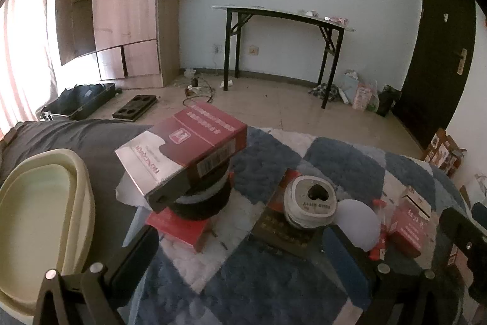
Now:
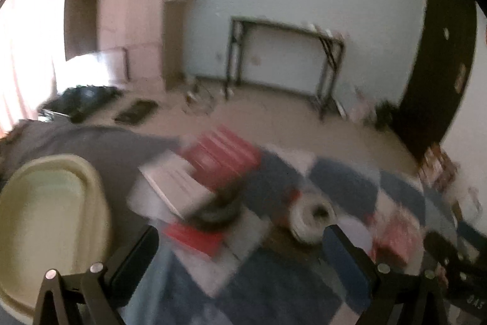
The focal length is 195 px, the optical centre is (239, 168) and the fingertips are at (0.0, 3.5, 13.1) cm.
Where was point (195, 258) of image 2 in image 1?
[180, 249]
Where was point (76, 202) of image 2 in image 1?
[64, 196]
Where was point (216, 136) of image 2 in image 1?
[196, 112]
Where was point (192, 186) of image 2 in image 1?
[162, 162]
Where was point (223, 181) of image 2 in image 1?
[197, 155]
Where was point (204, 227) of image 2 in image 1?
[189, 215]
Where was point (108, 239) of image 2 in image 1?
[92, 231]
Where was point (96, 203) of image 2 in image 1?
[82, 194]
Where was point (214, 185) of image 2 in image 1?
[187, 159]
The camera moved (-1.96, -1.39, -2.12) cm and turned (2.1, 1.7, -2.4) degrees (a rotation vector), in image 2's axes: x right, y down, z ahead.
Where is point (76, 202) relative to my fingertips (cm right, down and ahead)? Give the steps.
In image 1: (64, 196)
Lens distortion: too large to triangulate
Depth ≈ 19.8 cm
Right of the camera ≈ -23.1 cm
Down from the camera ≈ 4.7 cm
Offset = (right, down, depth) - fingertips = (-23.1, 4.7, 19.8) - (0.0, 3.5, 13.1) = (-23.1, 1.2, 6.7) cm
Between the fingers? no
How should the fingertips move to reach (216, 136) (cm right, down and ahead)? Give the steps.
In image 1: (196, 112)
Lens distortion: too large to triangulate
Depth ≈ 18.0 cm
Right of the camera ≈ -2.2 cm
Down from the camera ≈ -3.1 cm
Offset = (right, down, depth) - fingertips = (-2.2, -3.1, 18.0) - (0.0, 3.5, 13.1) = (-2.2, -6.6, 4.9) cm
Between the fingers? no
